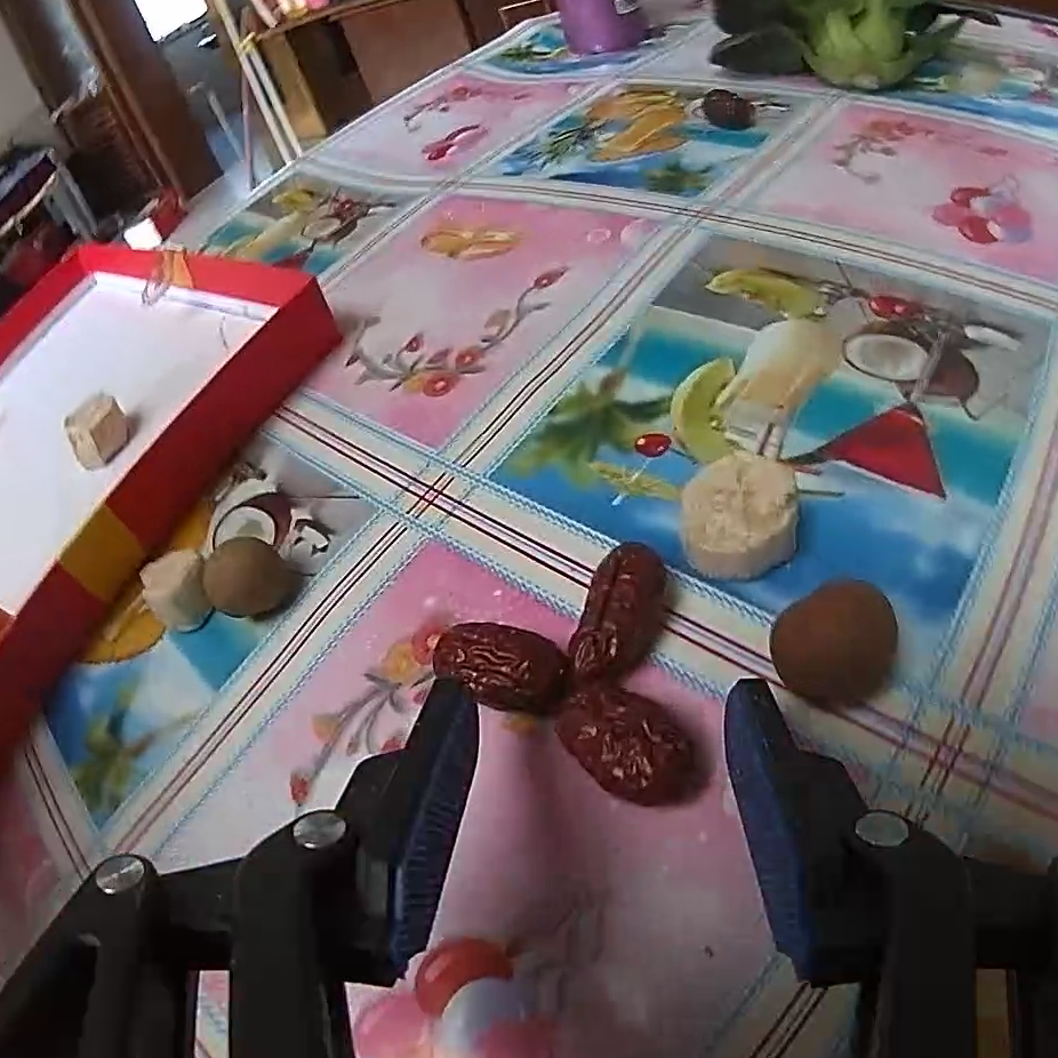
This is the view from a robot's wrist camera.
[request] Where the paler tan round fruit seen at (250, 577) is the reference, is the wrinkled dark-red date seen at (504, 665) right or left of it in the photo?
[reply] right
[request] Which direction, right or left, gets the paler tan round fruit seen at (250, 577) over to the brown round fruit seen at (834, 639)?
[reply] right
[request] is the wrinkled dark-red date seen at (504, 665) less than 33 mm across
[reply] yes
